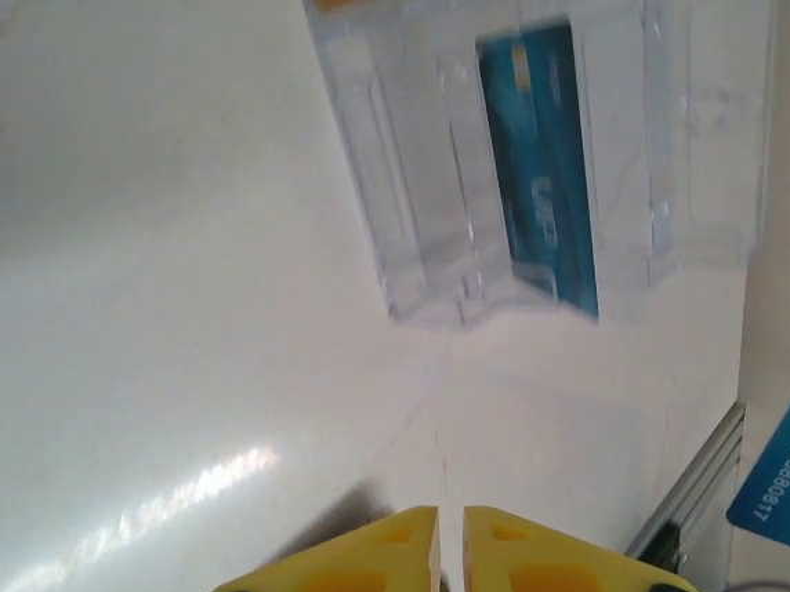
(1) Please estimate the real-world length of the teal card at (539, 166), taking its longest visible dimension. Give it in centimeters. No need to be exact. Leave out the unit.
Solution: 8
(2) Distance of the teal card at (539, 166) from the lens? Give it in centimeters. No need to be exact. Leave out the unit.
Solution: 17
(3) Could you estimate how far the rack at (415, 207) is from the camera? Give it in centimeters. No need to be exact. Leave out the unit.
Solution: 20
